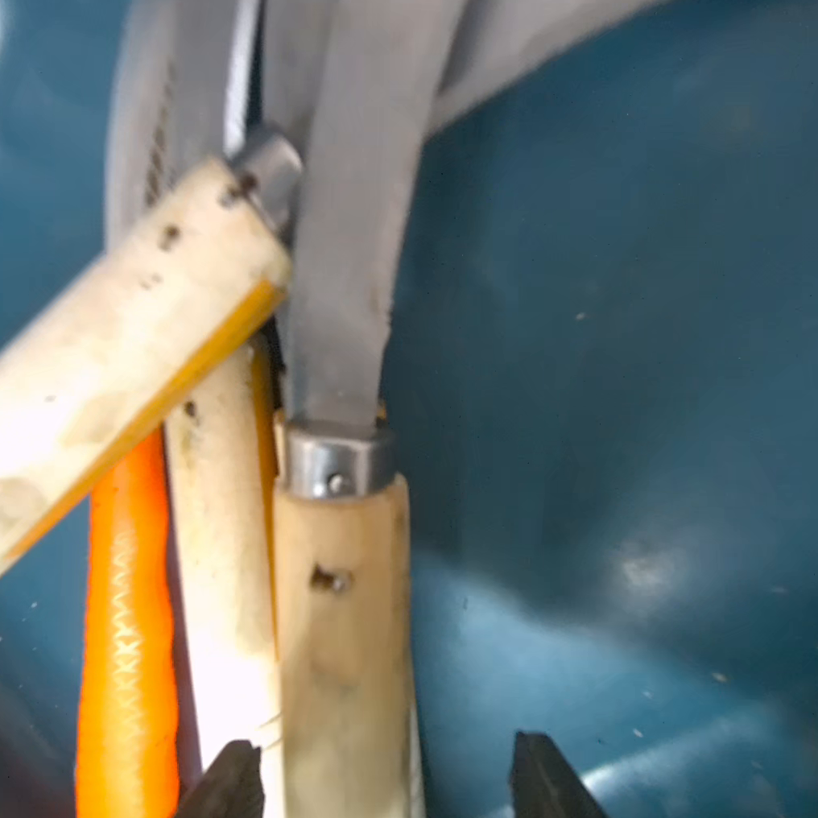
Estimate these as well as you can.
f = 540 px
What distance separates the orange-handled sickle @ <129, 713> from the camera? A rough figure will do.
roughly 14 cm
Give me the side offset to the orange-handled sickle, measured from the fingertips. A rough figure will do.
7 cm left
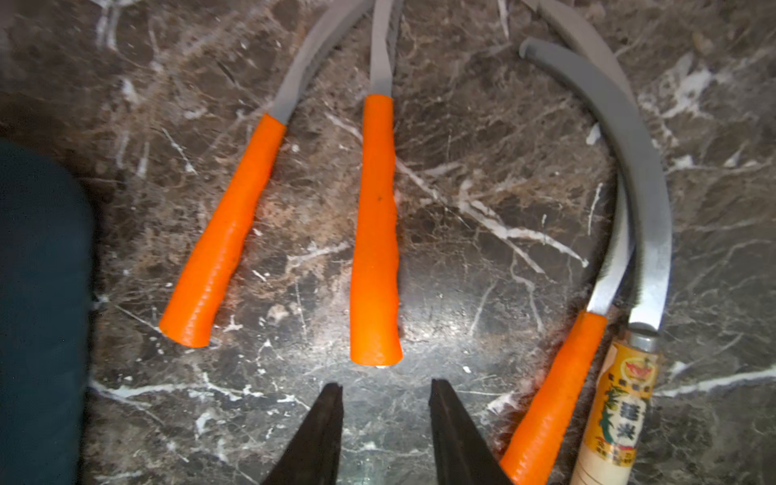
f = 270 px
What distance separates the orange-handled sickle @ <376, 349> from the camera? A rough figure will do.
roughly 16 cm
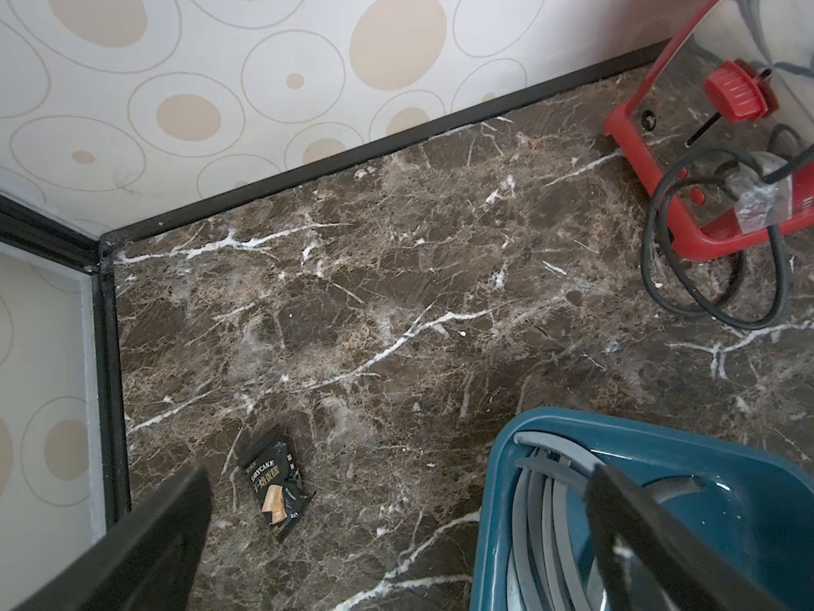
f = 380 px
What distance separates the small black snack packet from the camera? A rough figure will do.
roughly 35 cm
